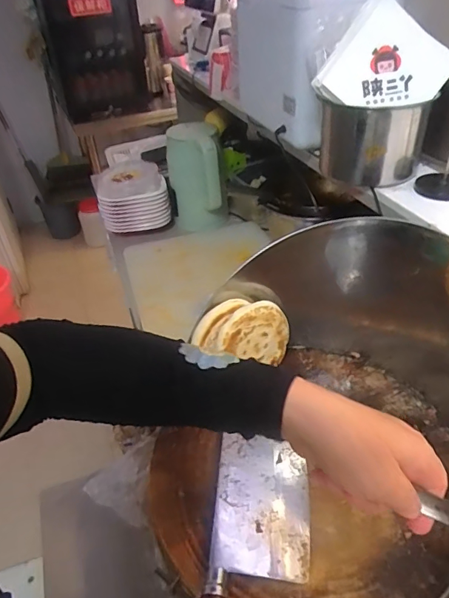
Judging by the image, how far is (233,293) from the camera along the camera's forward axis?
0.616 meters

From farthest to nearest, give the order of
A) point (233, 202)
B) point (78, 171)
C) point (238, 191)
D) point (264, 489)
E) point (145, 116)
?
point (78, 171)
point (145, 116)
point (233, 202)
point (238, 191)
point (264, 489)

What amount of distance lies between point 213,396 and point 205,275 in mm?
691

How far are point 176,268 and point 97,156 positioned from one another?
1455 mm

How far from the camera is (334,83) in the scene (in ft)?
1.821

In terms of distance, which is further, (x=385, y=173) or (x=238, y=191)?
(x=238, y=191)

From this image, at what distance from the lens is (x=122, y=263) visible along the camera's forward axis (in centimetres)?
102.3

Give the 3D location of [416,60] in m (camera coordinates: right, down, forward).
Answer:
(0.240, -0.298, 0.568)

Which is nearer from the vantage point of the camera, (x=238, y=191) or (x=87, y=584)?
(x=87, y=584)

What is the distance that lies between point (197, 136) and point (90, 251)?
1376 millimetres

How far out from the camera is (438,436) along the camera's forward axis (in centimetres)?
56.4

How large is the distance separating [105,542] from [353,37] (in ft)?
2.289

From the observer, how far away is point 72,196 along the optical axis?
2.325 meters

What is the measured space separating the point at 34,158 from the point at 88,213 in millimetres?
363

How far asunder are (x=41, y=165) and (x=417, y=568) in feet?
7.379

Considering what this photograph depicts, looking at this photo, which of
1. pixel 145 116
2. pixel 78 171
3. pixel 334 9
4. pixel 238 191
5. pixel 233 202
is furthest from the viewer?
pixel 78 171

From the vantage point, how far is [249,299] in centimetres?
62.3

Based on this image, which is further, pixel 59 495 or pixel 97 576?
pixel 59 495

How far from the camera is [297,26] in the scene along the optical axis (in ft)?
1.996

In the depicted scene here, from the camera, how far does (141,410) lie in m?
0.340

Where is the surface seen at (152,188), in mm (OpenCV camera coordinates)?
(-169, -261, 1068)

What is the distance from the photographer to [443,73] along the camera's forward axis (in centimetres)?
57.7

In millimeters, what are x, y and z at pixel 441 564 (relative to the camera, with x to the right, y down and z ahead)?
(216, 265, 453)
